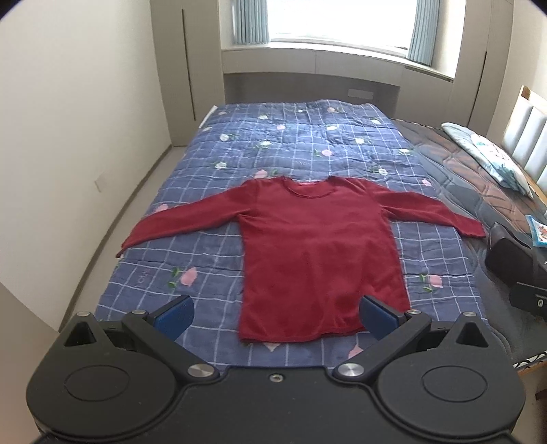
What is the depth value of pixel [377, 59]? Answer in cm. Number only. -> 147.3
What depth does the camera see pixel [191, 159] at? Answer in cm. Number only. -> 96.3
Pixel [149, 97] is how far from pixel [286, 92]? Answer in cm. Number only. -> 123.8
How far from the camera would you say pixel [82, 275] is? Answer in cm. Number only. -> 116.2
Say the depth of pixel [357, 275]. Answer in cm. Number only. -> 55.7
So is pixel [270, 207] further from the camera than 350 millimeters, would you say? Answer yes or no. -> yes
